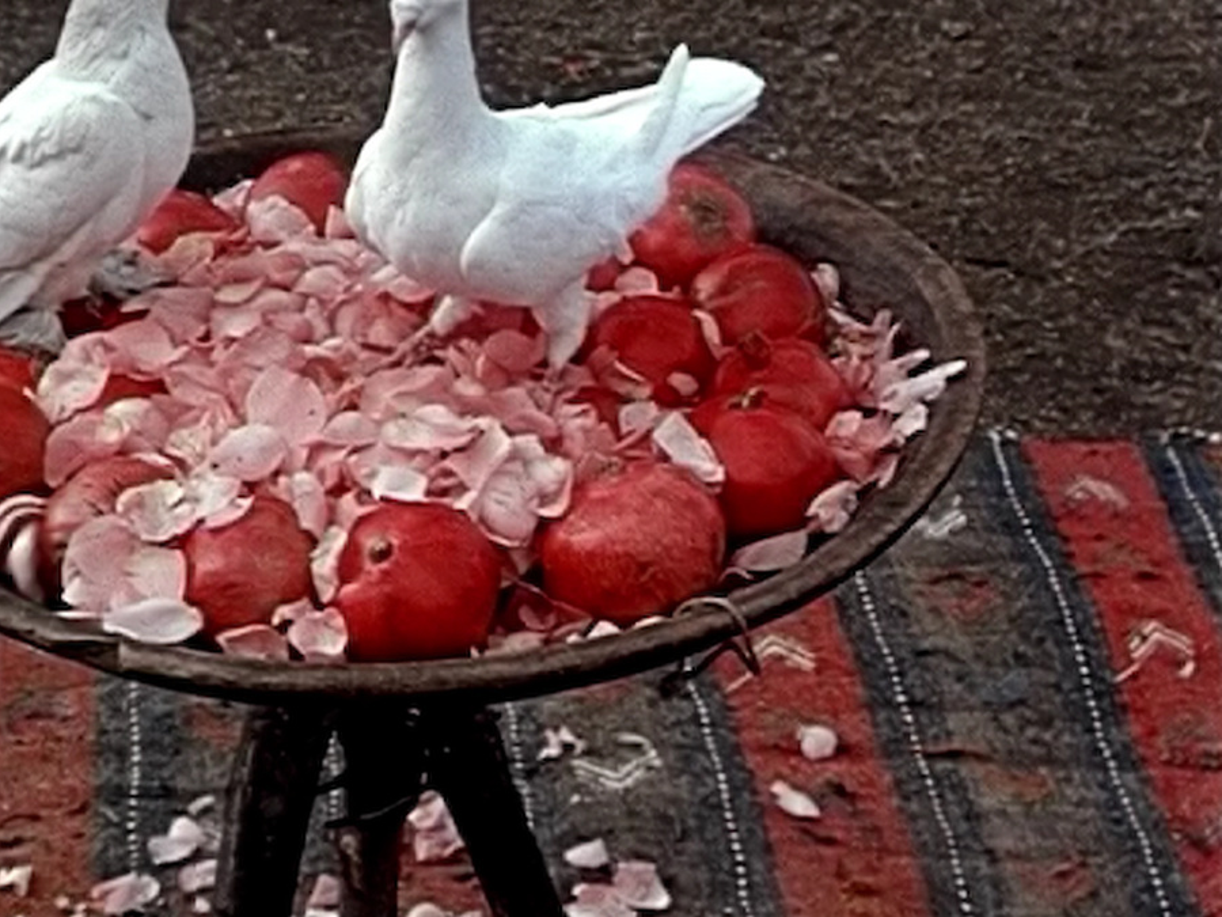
Can you tell how far the wooden stand is from the camera?
A) 299 centimeters B) 199 centimeters
B
Find the distance between the pomegranate at (634, 544) and the camera.
A) 169 centimeters B) 104 centimeters
A
How distant is the wooden stand at (375, 808) from the pomegranate at (634, 544)?
A) 18 centimeters B) 37 centimeters
B
How far is the surface at (747, 448) from where the picture was taken?
A) 40 centimeters B) 175 centimeters C) 84 centimeters D) 19 centimeters
B
depth check: the surface at (691, 211) vs the surface at (1165, 545), which is farther
A) the surface at (1165, 545) B) the surface at (691, 211)
A
Depth to the surface at (871, 318), please.
A) 191 centimeters B) 417 centimeters C) 911 centimeters
A
